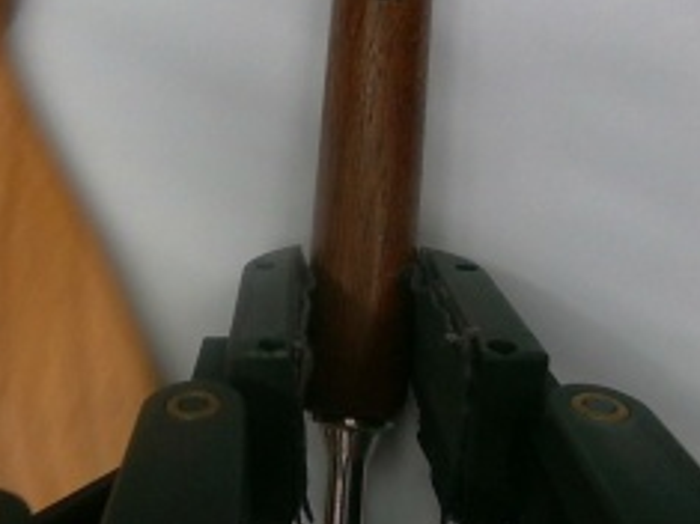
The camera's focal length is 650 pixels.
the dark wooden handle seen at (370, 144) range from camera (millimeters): 96
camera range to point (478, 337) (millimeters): 76
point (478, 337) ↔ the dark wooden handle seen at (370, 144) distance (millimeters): 35
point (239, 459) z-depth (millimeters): 61
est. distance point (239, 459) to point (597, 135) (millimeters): 96
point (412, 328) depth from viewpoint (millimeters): 96
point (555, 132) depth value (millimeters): 125
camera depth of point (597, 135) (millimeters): 126
